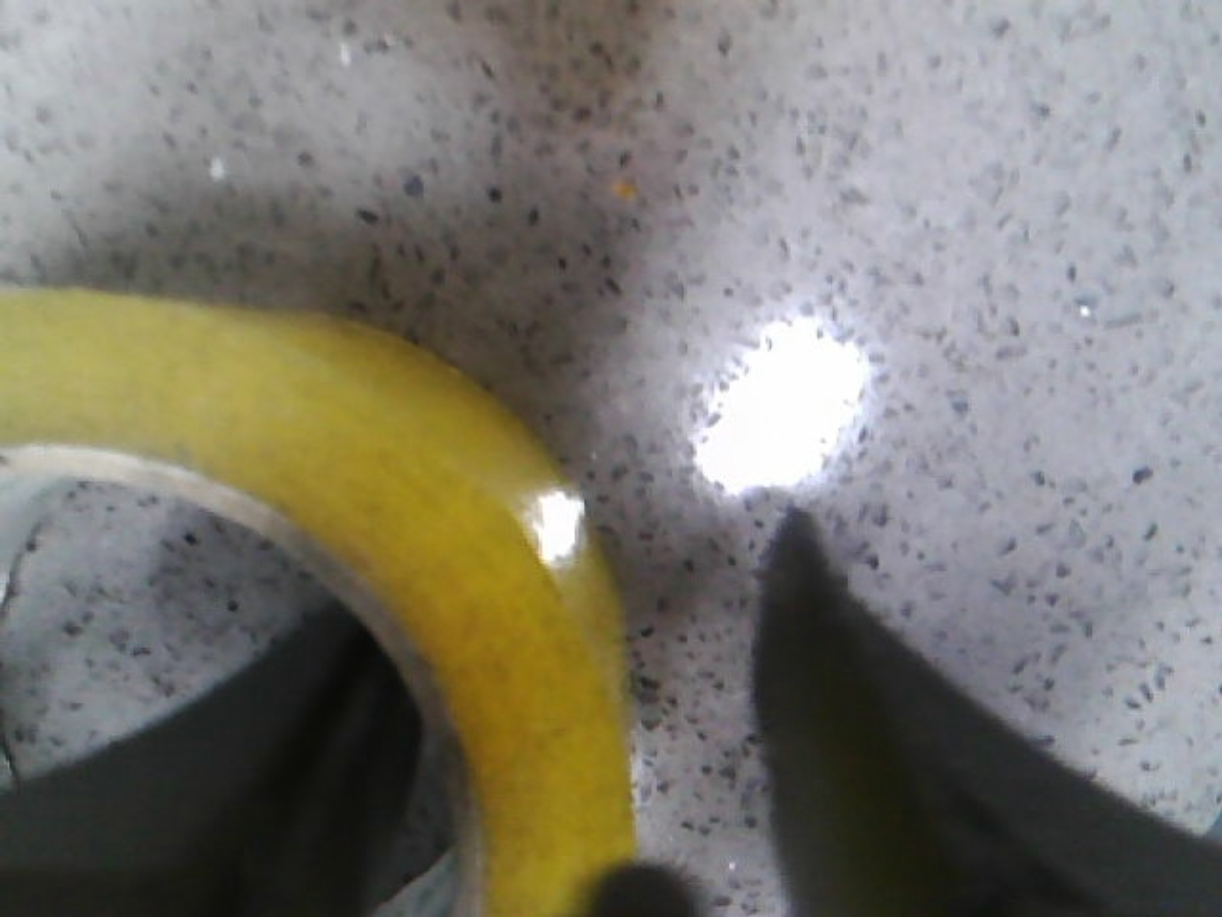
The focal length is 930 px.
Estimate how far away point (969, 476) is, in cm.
13.5
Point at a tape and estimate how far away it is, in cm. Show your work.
Location: (312, 428)
Edge pixels: (103, 295), (631, 807)
Size in pixels = sqrt((631 - 103)^2 + (807 - 295)^2) = 735 px
True size: about 7.0 cm
Distance = focal length * true size / size in pixels = 930 * 7.0 / 735 = 8.9 cm
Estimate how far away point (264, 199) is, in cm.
13.4
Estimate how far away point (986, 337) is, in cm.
13.3
